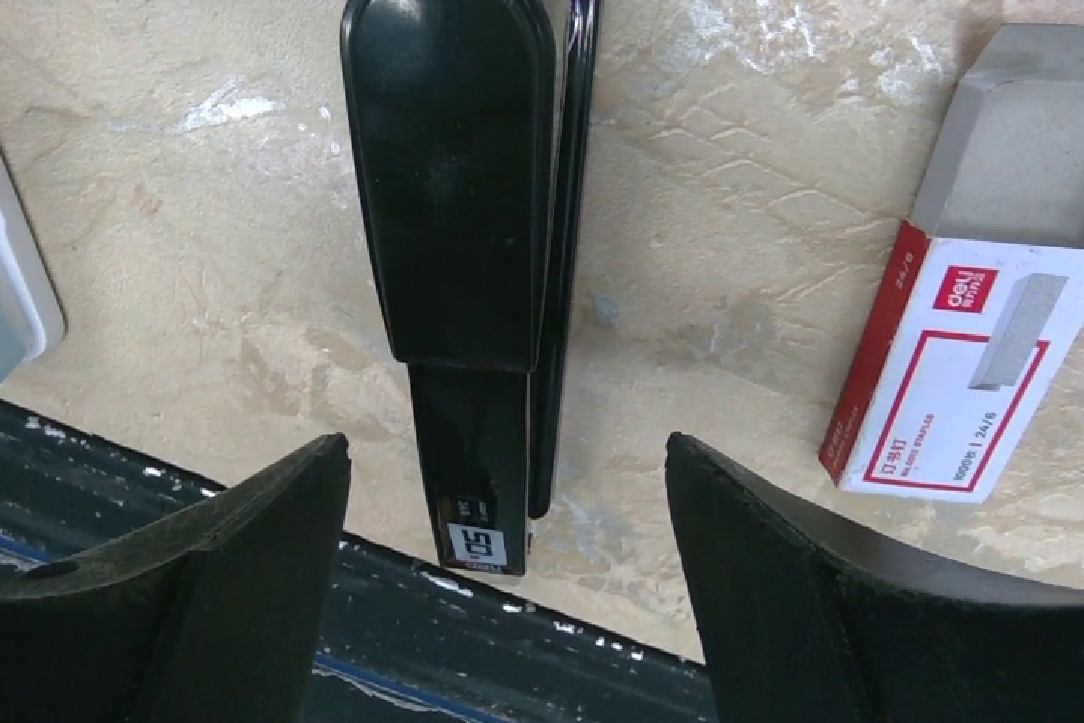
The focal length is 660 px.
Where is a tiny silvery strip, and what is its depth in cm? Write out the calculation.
Location: (1036, 289)
Edge pixels: (991, 389), (1044, 274)
Size in pixels = √((1044 − 991)² + (389 − 274)²) = 127 px
Physical size ≈ 2.7 cm
Depth = focal length × physical size ÷ size in pixels = 660 × 2.7 ÷ 127 = 14.0 cm
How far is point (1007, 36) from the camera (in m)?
0.12
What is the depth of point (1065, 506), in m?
0.18
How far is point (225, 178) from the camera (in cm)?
16.1
